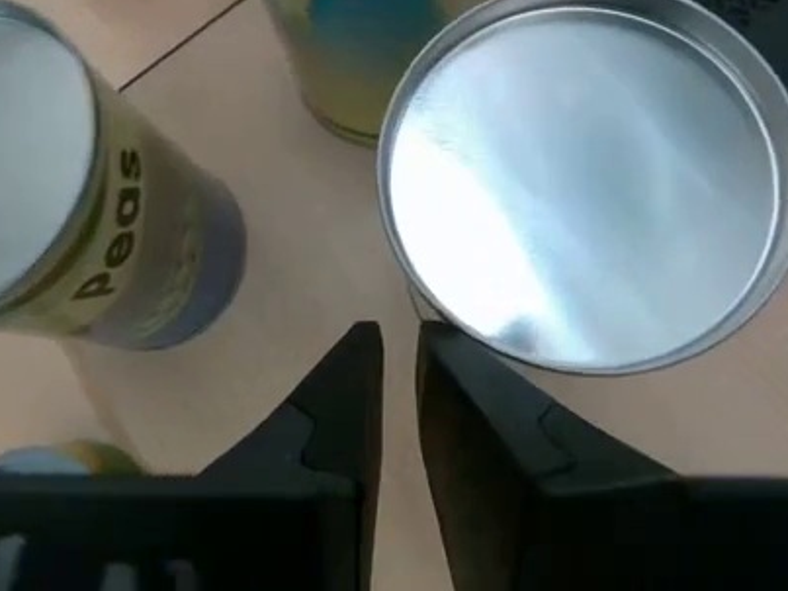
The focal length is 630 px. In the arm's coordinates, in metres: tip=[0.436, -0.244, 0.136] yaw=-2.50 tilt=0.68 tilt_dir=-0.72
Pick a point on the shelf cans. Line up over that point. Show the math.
Shelf cans: pixel (2, 181)
Going straight down, the gripper lands at: (431, 394)
Offset right in the picture ≈ -0.072 m
Offset up in the picture ≈ 0.030 m
Picture right, in the arm's axes = (cos(yaw), sin(yaw)) = (cos(-2.50), sin(-2.50)) = (-0.801, -0.598)
Picture up, in the arm's axes = (-sin(yaw), cos(yaw)) = (0.598, -0.801)
Move = offset right · picture right + offset up · picture up = -0.072 · (-0.801, -0.598) + 0.030 · (0.598, -0.801) = (0.076, 0.019) m
New position = tip + move = (0.436, -0.244) + (0.076, 0.019) = (0.512, -0.225) m
Distance to move = √(0.076² + 0.019²) = 0.078 m
Lined up already (within 0.02 m)? 0.078 ≥ 0.02, so no
